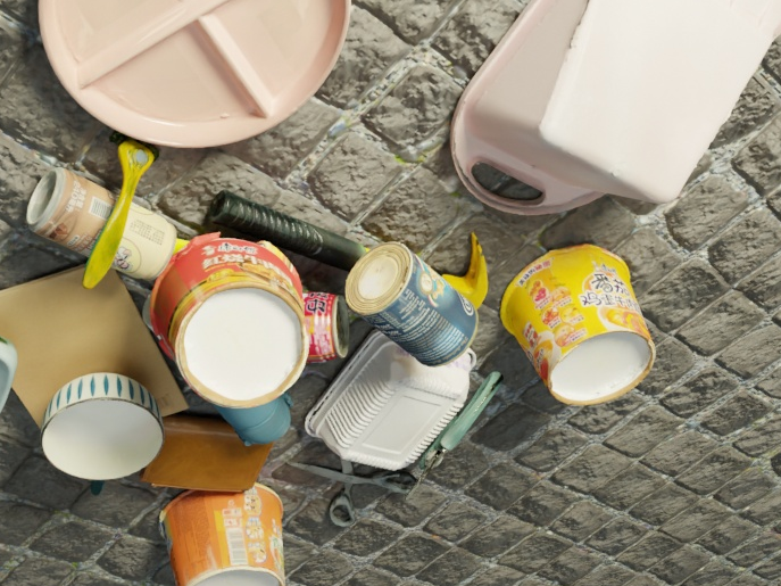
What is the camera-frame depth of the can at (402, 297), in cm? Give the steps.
Edge pixels: (356, 261), (469, 347)
Real size parallel to the image plane ~ 13.0 cm
Size in the image = sqrt((469 - 356)**2 + (347 - 261)**2) = 142 px
Focal length ~ 1040 px
Depth = focal length * real size / size in the image = 1040 * 13.0 / 142 = 95.2 cm
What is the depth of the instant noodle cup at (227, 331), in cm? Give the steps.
Edge pixels: (229, 237), (229, 408)
Real size parallel to the image plane ~ 14.4 cm
Size in the image = 408 - 237 = 171 px
Depth = focal length * real size / size in the image = 1040 * 14.4 / 171 = 87.6 cm
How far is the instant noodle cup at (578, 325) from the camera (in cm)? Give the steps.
Edge pixels: (538, 257), (630, 389)
Real size parallel to the image plane ~ 16.2 cm
Size in the image = sqrt((630 - 538)**2 + (389 - 257)**2) = 161 px
Depth = focal length * real size / size in the image = 1040 * 16.2 / 161 = 104.6 cm
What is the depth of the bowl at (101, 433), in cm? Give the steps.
Edge pixels: (41, 427), (162, 427)
Real size parallel to the image plane ~ 11.7 cm
Size in the image = 162 - 41 = 121 px
Depth = focal length * real size / size in the image = 1040 * 11.7 / 121 = 100.6 cm
